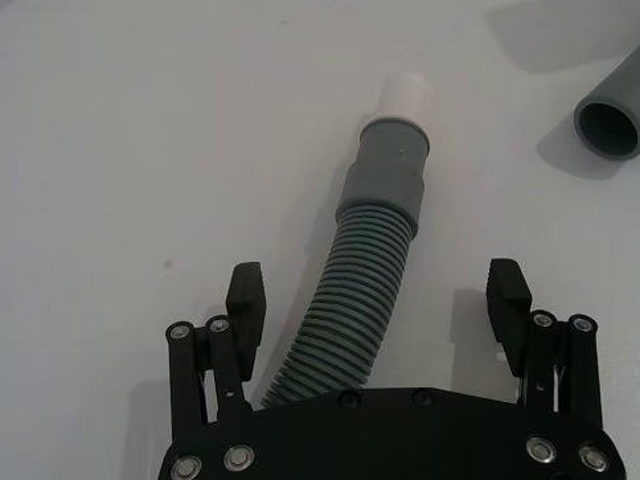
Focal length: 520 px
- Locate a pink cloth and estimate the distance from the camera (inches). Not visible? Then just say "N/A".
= N/A
